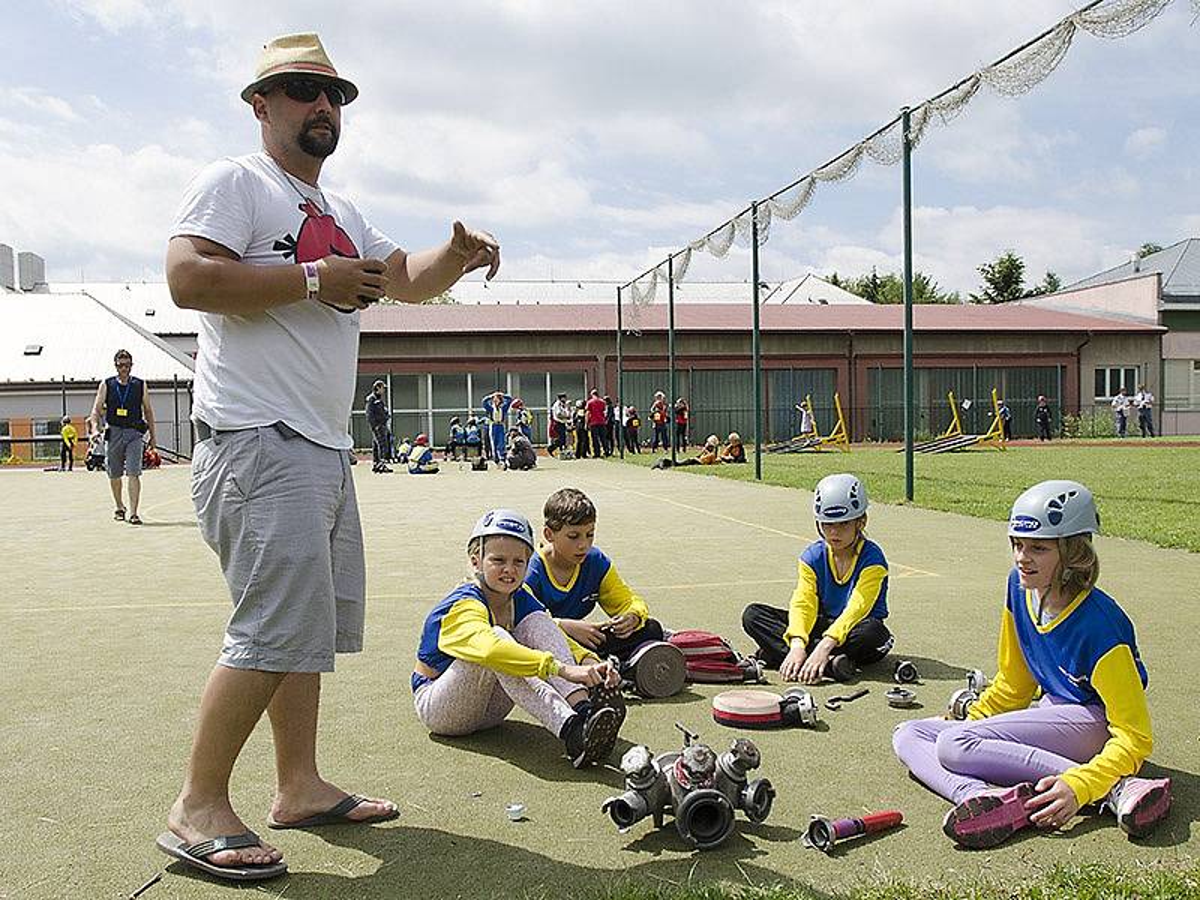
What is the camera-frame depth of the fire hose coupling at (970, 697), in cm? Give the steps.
Edge pixels: (982, 671), (951, 718)
Physical size parallel to the image plane: about 21.1 cm
Apparent size = sqrt((982 - 951)^2 + (718 - 671)^2) = 56 px
Focal length: about 1280 px
Depth = focal length * physical size / apparent size = 1280 * 21.1 / 56 = 482.3 cm
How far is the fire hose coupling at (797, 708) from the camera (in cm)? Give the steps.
Edge pixels: (799, 688), (799, 727)
Physical size parallel to the image plane: about 15.1 cm
Apparent size = 727 - 688 = 39 px
Depth = focal length * physical size / apparent size = 1280 * 15.1 / 39 = 495.6 cm
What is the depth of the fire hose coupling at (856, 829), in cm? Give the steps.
Edge pixels: (803, 831), (903, 824)
Physical size parallel to the image plane: about 28.1 cm
Apparent size = sqrt((903 - 803)^2 + (831 - 824)^2) = 100 px
Depth = focal length * physical size / apparent size = 1280 * 28.1 / 100 = 359.7 cm
